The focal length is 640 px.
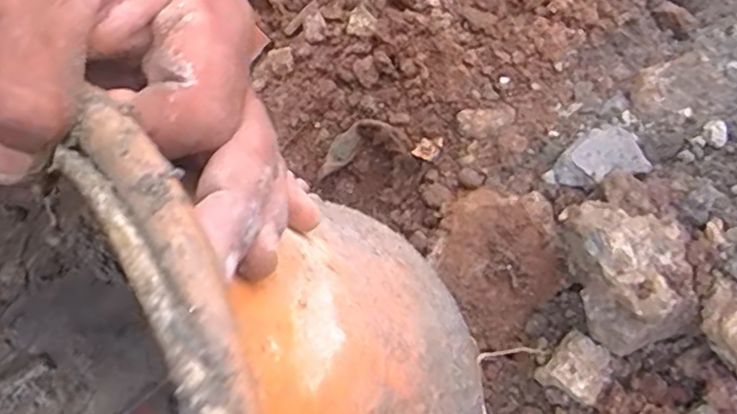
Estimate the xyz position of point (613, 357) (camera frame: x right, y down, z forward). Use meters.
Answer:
(0.170, 0.105, 0.448)

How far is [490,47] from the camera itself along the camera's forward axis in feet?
1.843

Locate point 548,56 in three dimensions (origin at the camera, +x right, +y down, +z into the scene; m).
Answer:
(0.155, -0.130, 0.556)

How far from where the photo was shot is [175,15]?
0.572 ft

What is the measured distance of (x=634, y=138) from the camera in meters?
0.489

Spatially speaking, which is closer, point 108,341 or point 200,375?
point 200,375

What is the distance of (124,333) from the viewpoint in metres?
0.323

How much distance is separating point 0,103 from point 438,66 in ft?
1.450

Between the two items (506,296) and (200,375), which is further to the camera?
(506,296)

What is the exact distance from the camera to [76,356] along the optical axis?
31.4 cm

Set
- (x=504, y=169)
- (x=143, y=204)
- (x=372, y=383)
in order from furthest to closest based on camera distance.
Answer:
1. (x=504, y=169)
2. (x=372, y=383)
3. (x=143, y=204)

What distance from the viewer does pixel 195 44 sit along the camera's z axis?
0.169 meters

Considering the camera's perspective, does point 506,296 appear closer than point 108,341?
No

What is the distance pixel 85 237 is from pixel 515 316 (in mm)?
301

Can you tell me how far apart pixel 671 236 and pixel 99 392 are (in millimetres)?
342

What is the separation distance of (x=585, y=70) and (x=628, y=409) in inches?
11.12

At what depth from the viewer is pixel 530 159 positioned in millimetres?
526

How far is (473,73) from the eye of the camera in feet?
1.840

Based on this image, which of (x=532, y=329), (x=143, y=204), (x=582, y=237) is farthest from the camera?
(x=532, y=329)

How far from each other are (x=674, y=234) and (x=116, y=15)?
0.359m

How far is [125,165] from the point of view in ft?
0.512

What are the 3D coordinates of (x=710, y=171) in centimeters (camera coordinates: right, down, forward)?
(23.9, -2.5, 45.0)

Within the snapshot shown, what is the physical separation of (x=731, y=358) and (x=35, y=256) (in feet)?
1.322
